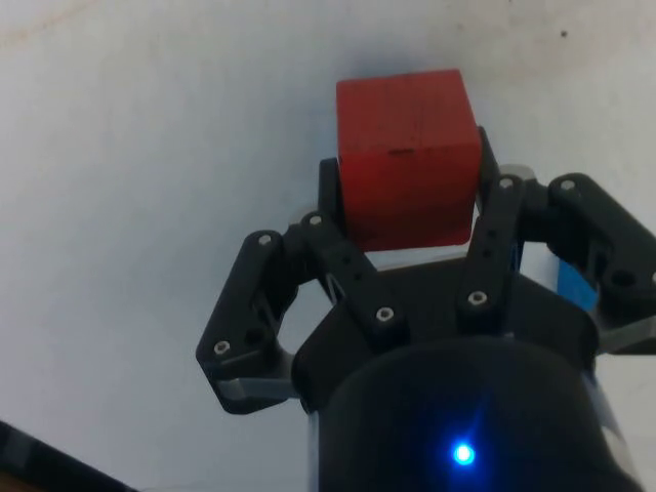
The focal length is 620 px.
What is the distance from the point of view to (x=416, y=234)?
0.694ft

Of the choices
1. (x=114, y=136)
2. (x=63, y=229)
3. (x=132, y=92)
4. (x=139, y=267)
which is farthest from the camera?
(x=139, y=267)

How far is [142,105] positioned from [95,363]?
26.6cm

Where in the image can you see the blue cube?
(576, 285)

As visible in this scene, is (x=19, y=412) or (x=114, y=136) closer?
(x=114, y=136)

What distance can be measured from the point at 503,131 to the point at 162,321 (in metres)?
0.278

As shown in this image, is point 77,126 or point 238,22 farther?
point 77,126

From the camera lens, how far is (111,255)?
1.337 ft

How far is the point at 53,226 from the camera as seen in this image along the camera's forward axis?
388mm

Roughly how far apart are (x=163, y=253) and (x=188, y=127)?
10.6cm

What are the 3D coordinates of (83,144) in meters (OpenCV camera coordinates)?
(-0.133, -0.061, 0.339)

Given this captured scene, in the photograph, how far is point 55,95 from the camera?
0.317m

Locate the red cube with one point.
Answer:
[406,117]

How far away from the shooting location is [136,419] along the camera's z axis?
0.577 metres

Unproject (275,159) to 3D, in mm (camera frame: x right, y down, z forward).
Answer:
(-30, -54, 343)

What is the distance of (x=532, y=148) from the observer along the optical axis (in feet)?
1.093

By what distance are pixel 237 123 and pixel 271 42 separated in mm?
51

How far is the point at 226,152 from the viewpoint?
341 mm

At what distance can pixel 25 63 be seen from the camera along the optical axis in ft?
0.994
